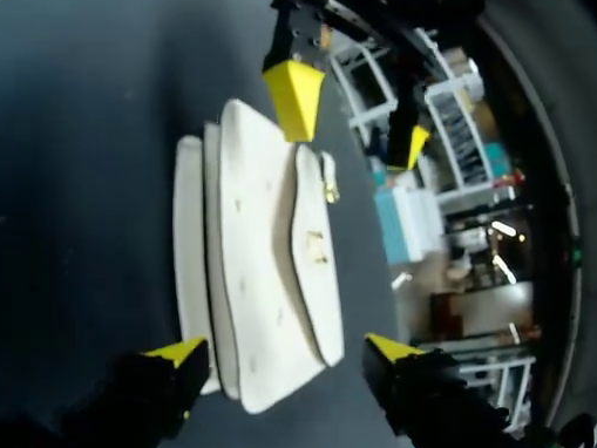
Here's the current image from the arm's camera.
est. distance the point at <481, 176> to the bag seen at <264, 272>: 2712 millimetres
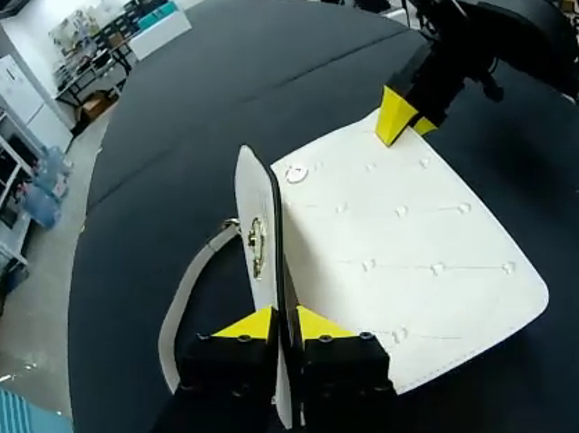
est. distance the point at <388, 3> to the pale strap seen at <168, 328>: 2173 millimetres
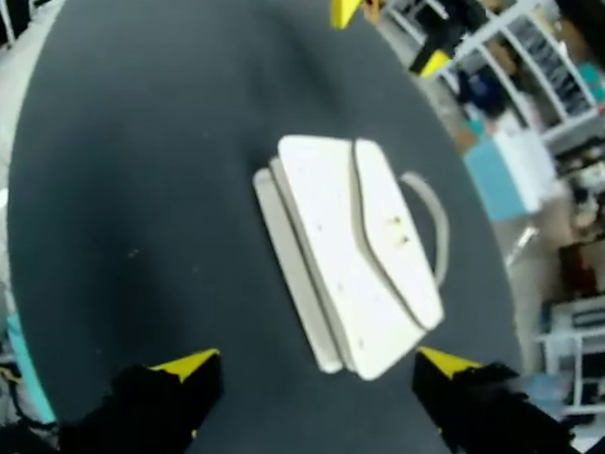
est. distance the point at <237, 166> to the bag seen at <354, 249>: 136 millimetres
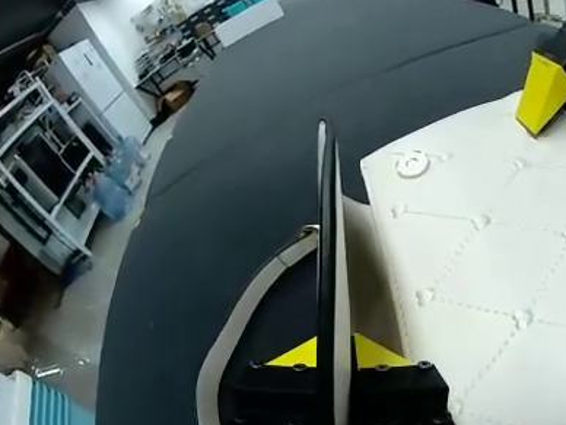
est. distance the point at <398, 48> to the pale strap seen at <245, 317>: 409 millimetres
